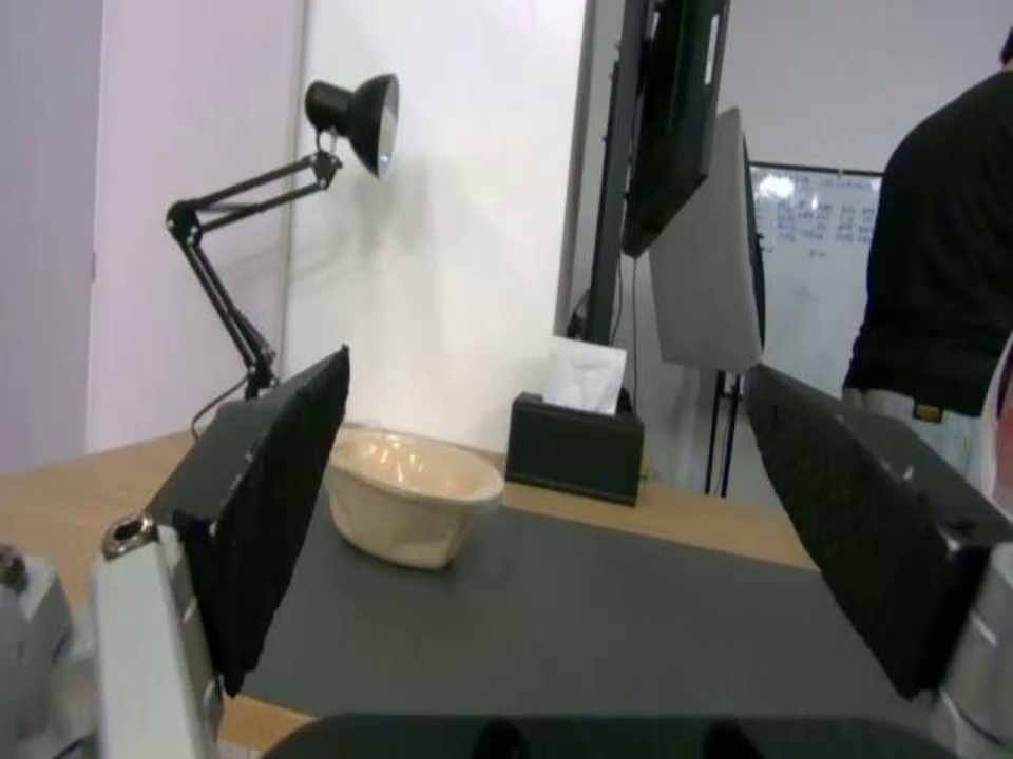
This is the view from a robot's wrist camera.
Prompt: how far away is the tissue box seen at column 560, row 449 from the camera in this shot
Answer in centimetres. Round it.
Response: 78 centimetres

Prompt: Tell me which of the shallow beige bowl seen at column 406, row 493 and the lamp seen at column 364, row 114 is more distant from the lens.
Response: The lamp

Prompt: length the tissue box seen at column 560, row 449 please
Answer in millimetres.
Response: 197 millimetres

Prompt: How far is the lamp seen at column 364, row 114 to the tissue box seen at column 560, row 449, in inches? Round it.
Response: 19 inches

